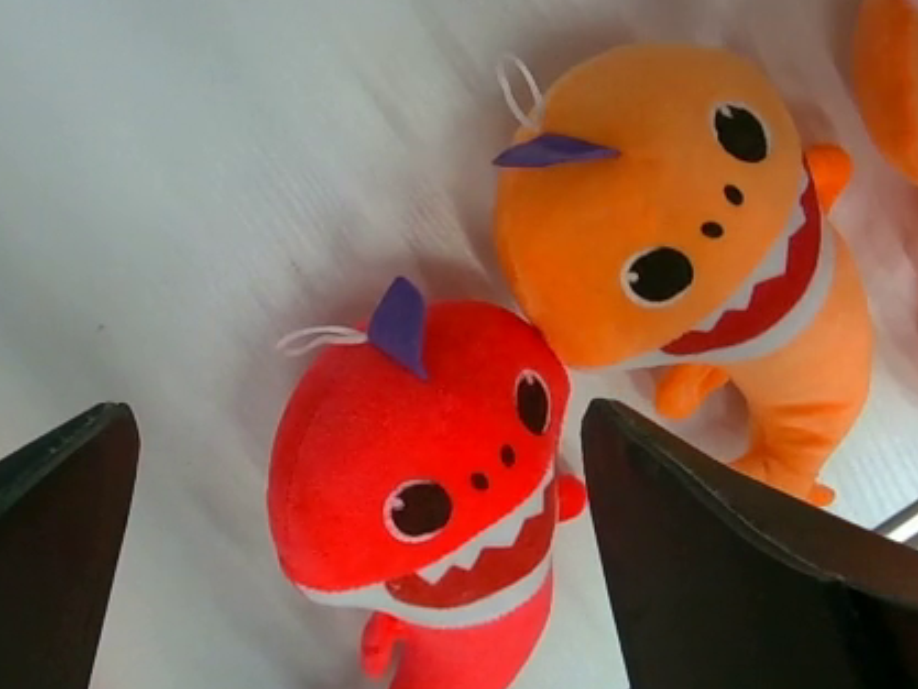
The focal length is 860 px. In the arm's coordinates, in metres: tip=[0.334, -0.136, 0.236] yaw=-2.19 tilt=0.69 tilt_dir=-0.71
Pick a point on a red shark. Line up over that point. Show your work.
Red shark: at (428, 511)
Spot straight below the gripper: (322, 261)
Gap right in the image ≈ 0.032 m
Gap up in the image ≈ -0.074 m
Image right, in the arm's axes = (cos(yaw), sin(yaw)) = (cos(-2.19), sin(-2.19)) = (-0.580, -0.814)
Image up, in the arm's axes = (-sin(yaw), cos(yaw)) = (0.814, -0.580)
Move = gap right × image right + gap up × image up = 0.032 × (-0.580, -0.814) + (-0.074) × (0.814, -0.580) = (-0.079, 0.017) m
Target = tip + move = (0.334, -0.136) + (-0.079, 0.017) = (0.255, -0.119) m
Length of the move = √((-0.079)² + 0.017²) = 0.081 m
Lined up to begin with (within 0.02 m)? 0.081 ≥ 0.02, so no
